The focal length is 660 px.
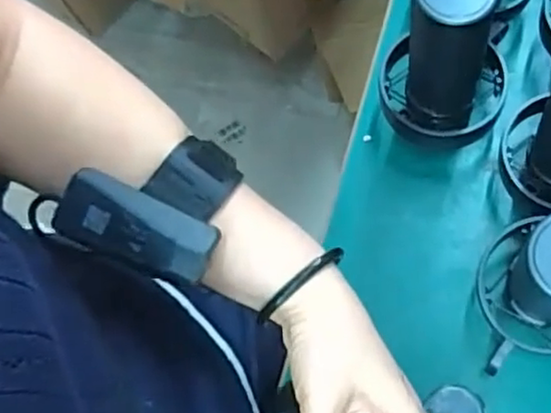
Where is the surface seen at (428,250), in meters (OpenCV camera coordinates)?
(0.126, 0.037, 0.529)

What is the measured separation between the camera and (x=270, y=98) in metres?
1.423

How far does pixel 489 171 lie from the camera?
21.39 inches

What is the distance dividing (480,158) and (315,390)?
0.977 feet

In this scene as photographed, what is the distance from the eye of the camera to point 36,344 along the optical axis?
208 millimetres

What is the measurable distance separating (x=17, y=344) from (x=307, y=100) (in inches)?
48.95

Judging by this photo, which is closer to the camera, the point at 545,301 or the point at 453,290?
the point at 545,301

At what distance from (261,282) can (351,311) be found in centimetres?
5.0

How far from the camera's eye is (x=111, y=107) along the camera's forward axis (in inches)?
13.92

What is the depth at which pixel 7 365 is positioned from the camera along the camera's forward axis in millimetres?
196

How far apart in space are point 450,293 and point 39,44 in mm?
333

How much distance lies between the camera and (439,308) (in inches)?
20.24

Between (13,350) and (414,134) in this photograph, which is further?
(414,134)

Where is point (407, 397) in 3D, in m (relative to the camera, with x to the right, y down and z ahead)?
(0.070, 0.101, 0.338)

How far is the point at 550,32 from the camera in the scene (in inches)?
20.17

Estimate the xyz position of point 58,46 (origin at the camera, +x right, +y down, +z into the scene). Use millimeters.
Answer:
(-102, -77, 355)

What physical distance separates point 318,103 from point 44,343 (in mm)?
1229

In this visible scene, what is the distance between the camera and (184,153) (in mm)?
348

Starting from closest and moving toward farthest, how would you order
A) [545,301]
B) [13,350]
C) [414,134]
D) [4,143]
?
[13,350] < [4,143] < [545,301] < [414,134]

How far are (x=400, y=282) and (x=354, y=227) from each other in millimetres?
62

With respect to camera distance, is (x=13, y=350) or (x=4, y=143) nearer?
(x=13, y=350)

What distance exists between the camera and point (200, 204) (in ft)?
1.128

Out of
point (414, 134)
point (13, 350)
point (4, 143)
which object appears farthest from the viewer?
point (414, 134)
